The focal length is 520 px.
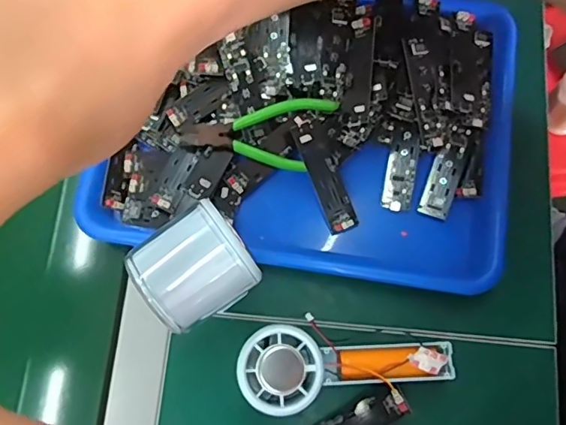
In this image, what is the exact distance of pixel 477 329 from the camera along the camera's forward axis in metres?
0.408

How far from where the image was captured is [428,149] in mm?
429

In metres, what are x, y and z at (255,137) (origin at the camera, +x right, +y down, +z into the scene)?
(-0.023, -0.061, 0.429)

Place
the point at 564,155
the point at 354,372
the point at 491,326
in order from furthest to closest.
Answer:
1. the point at 564,155
2. the point at 491,326
3. the point at 354,372

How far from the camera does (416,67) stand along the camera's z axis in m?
0.428

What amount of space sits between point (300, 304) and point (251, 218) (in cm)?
8.0

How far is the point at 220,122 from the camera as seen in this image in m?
0.431

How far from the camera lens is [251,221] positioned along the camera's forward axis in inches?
16.75

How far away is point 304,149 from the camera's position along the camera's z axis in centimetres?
41.6

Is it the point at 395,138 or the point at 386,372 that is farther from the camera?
the point at 395,138

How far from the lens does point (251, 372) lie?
0.344 m

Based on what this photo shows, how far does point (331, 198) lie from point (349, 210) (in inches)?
0.68

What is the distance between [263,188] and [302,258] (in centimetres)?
6.7

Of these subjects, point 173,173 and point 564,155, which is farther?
point 564,155

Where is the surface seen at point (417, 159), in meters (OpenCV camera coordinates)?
(0.111, -0.044, 0.431)

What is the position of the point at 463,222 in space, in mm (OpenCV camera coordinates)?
(142, 8, 411)

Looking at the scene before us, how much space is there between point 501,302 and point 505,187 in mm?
91

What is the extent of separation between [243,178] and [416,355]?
192 mm

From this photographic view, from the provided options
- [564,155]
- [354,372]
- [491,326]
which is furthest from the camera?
[564,155]

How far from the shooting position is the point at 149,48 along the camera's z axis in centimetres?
14.5

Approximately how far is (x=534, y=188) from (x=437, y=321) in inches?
5.30

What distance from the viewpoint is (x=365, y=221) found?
16.52 inches

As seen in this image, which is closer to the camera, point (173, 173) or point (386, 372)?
point (386, 372)
